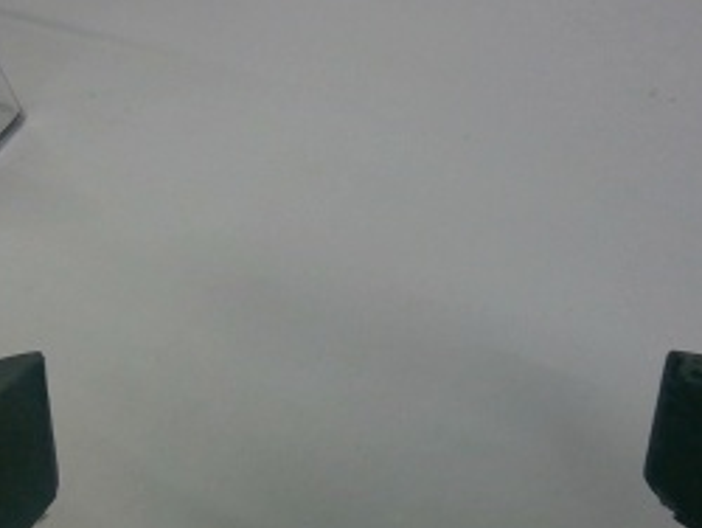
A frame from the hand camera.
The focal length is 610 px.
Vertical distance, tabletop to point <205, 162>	0.0 cm
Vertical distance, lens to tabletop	13.1 cm
